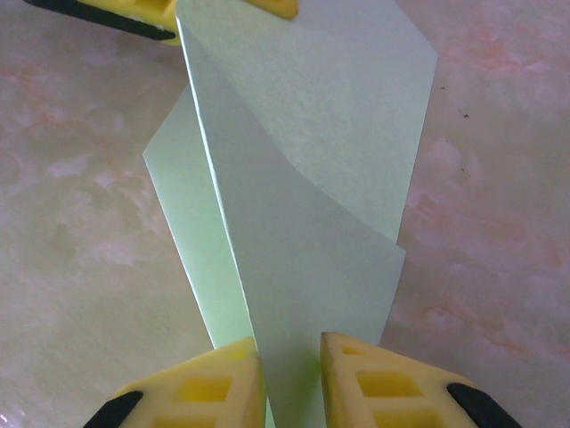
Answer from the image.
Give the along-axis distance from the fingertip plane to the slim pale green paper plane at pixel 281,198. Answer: I'd say 3.7 cm.
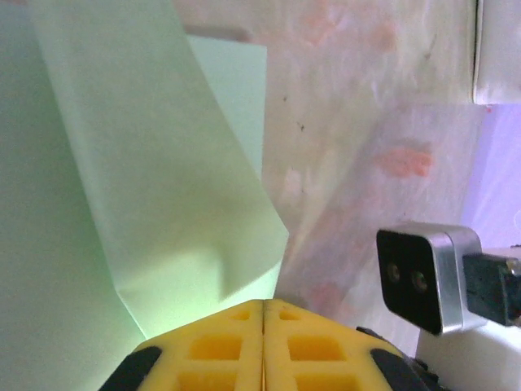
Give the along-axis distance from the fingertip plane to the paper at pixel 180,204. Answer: I'd say 0.5 cm.
